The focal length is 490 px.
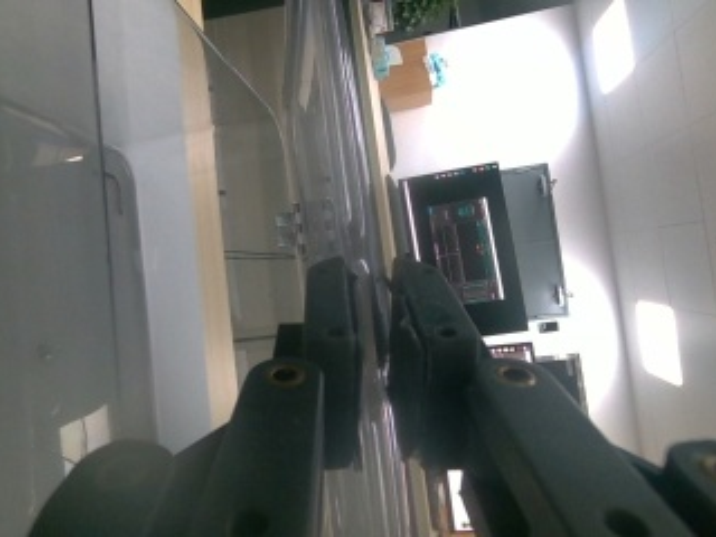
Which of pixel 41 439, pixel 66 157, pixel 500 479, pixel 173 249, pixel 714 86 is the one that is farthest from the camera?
pixel 714 86

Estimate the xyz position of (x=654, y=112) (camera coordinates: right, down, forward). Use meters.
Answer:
(1.869, -0.985, 3.186)

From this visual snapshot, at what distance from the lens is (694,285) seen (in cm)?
305.9

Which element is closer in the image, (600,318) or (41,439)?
(41,439)

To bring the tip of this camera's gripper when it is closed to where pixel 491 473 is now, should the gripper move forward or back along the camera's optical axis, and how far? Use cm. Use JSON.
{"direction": "back", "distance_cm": 4.5}

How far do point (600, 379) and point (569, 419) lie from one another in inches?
172.72

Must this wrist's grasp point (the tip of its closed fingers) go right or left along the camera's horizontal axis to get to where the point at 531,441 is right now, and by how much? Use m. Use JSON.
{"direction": "right", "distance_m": 0.019}

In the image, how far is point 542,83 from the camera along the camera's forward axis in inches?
153.27

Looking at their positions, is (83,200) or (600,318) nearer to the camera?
(83,200)

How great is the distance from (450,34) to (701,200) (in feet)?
7.124

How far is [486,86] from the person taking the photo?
154.05 inches

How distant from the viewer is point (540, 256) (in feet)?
12.870

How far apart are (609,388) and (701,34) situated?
2.515 metres

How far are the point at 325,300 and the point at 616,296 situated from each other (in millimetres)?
4320

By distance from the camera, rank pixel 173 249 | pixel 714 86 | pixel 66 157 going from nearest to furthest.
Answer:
pixel 66 157 → pixel 173 249 → pixel 714 86

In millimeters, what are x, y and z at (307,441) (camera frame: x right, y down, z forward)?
(-6, 20, 56)

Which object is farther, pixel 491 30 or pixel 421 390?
pixel 491 30

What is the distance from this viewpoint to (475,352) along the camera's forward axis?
7.6cm

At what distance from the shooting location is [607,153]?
378.4 cm

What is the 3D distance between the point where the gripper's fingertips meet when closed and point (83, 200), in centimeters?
20.0

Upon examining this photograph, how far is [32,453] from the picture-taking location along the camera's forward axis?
192 mm

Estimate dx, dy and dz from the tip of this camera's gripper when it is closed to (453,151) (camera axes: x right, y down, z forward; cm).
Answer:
(75.0, -94.5, 382.8)

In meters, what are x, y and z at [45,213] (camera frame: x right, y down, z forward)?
(-0.146, -0.026, 0.217)

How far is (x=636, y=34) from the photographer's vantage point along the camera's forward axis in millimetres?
3230

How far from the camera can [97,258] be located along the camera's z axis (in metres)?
0.249

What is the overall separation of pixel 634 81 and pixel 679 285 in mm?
1369

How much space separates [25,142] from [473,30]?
4.262 meters
